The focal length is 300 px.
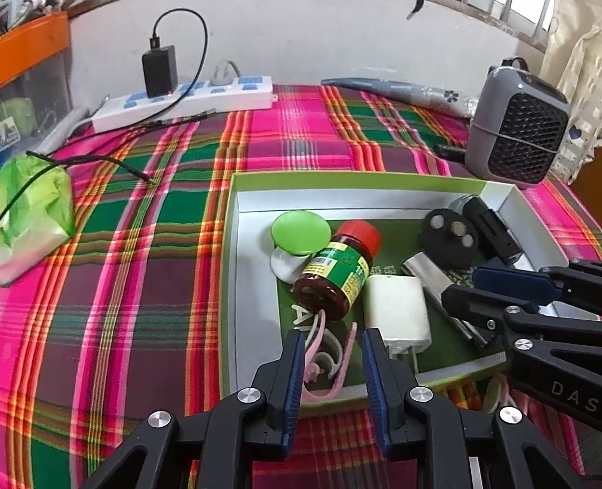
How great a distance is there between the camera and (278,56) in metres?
0.48

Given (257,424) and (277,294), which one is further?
(277,294)

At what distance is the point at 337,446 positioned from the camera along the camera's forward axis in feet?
0.38

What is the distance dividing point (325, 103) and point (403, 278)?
308mm

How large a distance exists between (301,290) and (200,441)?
0.10 m

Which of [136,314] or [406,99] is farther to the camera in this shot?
[406,99]

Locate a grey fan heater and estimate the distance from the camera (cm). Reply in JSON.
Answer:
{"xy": [520, 136], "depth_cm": 22.1}

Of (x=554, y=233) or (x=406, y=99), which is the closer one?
(x=554, y=233)

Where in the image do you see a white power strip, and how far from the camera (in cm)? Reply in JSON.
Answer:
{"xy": [187, 100], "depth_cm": 32.3}

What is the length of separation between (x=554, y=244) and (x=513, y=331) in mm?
134

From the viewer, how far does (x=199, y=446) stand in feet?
0.20

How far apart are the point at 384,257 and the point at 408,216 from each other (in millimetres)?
50

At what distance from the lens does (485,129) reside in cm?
23.3

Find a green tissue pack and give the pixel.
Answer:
(28, 218)

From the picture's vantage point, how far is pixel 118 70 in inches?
16.52

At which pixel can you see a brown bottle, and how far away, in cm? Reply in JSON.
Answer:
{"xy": [337, 271], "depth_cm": 14.4}

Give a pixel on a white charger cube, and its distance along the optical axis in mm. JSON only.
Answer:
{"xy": [397, 315], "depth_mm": 142}

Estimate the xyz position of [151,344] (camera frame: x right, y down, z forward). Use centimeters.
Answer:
(-8.5, 5.4, 14.5)

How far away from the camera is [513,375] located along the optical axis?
0.08m

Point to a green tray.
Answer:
[234,271]

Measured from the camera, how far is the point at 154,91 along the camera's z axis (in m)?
0.32

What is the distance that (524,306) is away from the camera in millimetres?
107

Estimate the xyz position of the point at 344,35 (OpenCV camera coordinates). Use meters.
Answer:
(0.072, -0.405, 0.468)
